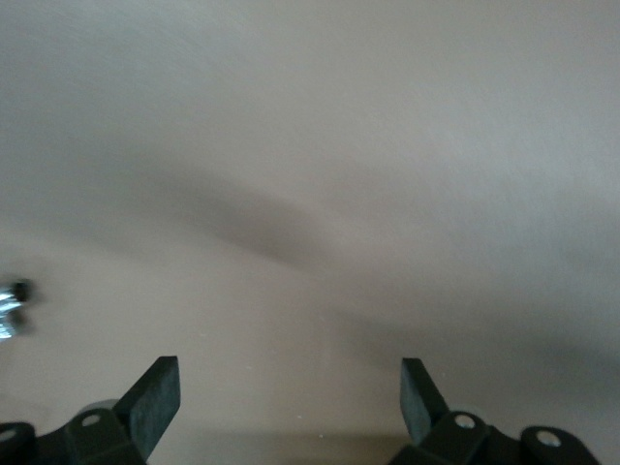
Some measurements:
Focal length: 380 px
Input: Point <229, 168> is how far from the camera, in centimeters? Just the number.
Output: 23.6
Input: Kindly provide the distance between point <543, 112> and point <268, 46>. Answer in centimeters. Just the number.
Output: 16.6
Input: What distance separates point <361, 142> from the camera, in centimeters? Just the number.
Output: 22.9
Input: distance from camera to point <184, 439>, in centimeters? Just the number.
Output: 30.7
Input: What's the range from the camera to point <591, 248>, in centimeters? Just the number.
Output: 24.6
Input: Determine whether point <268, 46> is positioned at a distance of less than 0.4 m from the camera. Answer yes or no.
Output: Yes
